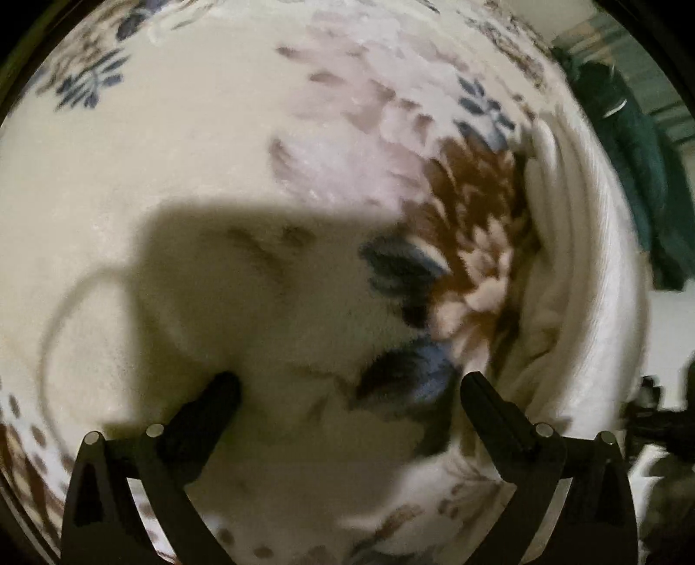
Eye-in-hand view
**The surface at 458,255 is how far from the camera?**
0.109 metres

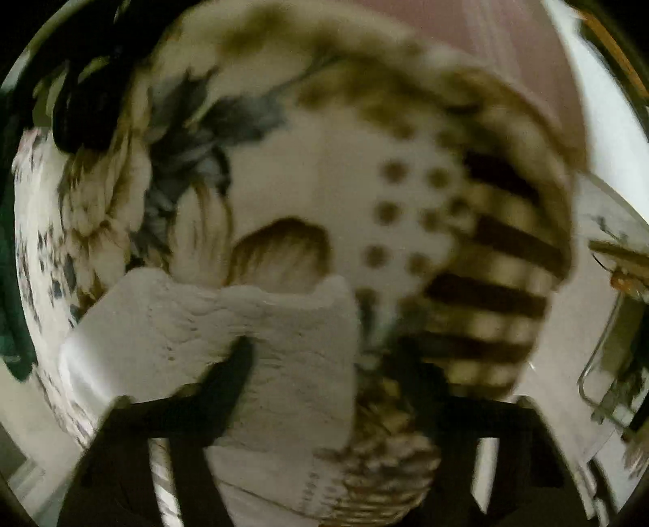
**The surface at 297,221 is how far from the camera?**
0.092 metres

